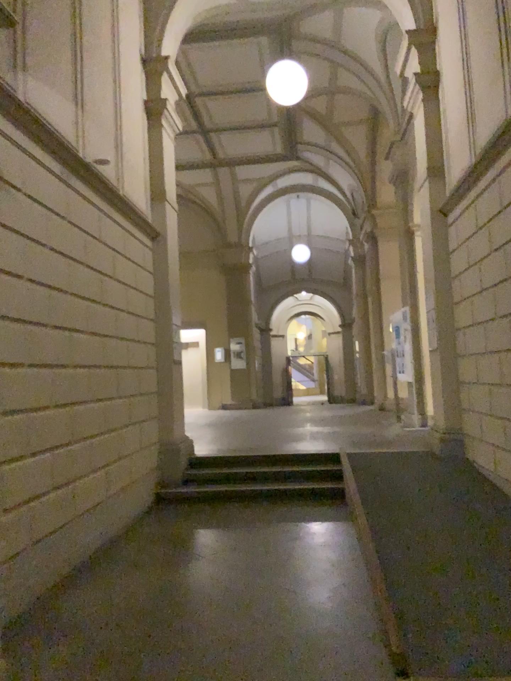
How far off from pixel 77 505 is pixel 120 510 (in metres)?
0.87

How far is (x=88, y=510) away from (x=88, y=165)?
2792 mm

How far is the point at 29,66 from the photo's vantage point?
391 cm

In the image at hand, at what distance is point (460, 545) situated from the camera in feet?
12.1

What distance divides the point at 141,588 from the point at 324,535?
1.55 meters

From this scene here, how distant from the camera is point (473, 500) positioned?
4.43 meters

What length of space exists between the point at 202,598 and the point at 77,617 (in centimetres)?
71

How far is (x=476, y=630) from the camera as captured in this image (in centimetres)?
272

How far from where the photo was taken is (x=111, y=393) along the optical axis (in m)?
4.99

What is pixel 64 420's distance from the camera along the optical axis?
4027 mm

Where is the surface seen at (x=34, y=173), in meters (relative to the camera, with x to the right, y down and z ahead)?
(-1.45, -1.05, 3.74)

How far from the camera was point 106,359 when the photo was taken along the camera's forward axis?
16.0 ft

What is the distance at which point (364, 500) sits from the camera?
4746 mm

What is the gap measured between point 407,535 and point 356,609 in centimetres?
90

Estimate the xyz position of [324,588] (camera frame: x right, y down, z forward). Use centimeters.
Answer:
(43, 154, 344)

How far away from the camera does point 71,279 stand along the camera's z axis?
13.9ft

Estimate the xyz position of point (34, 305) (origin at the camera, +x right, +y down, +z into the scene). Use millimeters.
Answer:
(-1420, -176, 3674)
